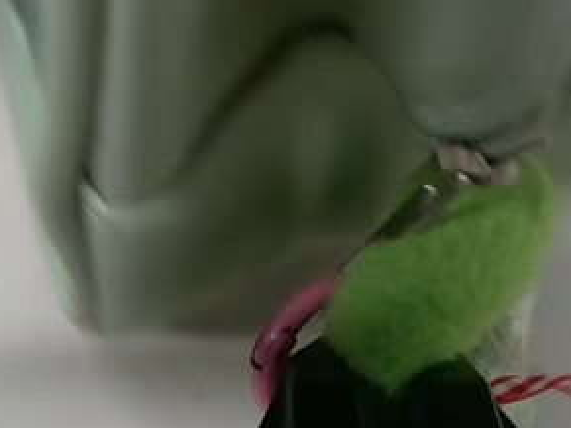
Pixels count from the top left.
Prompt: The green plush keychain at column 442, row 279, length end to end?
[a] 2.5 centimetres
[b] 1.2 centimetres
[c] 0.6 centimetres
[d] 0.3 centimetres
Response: [a]

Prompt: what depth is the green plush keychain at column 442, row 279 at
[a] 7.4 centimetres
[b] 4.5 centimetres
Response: [a]

